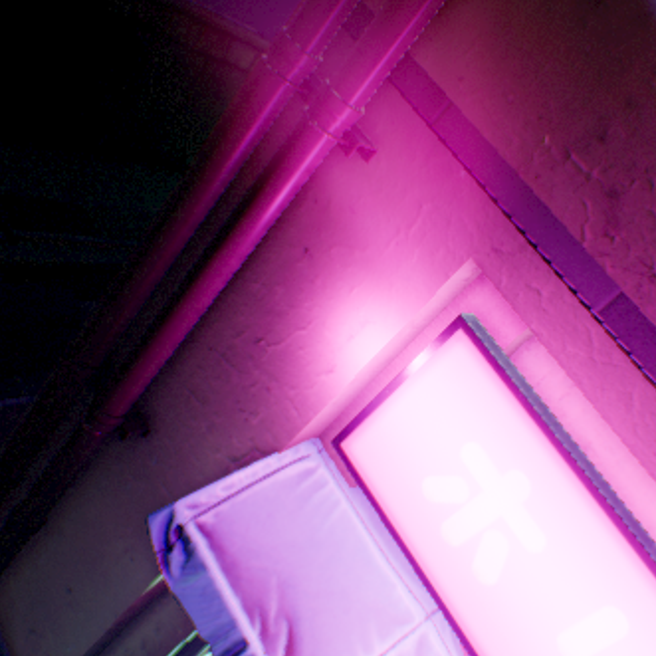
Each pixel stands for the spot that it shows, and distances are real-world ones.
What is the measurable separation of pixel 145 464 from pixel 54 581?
5.17 ft

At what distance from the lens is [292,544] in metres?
3.72

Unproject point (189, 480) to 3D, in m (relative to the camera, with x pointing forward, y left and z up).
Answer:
(4.39, 0.88, -1.01)

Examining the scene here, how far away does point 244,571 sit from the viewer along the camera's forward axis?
356cm

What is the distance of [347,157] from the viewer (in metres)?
3.26

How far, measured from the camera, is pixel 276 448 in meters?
3.89

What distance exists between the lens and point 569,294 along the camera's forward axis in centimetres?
273

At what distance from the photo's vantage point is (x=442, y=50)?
3.09 meters

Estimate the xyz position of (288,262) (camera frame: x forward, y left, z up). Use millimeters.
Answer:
(3774, 204, 381)

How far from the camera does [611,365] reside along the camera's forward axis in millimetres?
2624

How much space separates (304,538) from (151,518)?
2.74 ft

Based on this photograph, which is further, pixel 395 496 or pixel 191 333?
pixel 191 333

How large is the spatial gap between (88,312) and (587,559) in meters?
7.49

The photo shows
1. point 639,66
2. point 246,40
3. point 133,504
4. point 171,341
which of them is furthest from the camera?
point 246,40

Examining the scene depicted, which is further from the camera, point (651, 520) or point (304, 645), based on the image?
point (304, 645)

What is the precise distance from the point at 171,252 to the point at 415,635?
2590 millimetres

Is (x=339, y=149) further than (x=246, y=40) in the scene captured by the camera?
No

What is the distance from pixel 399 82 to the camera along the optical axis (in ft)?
10.7

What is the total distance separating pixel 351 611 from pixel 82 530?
100 inches

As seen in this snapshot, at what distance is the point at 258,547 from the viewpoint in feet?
12.0

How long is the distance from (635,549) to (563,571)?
1.21 ft

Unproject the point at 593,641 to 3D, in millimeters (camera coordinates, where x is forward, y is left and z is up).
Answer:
(2799, -1243, -1462)

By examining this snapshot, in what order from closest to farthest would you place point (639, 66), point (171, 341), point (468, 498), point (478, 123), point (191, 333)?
point (639, 66)
point (478, 123)
point (468, 498)
point (171, 341)
point (191, 333)
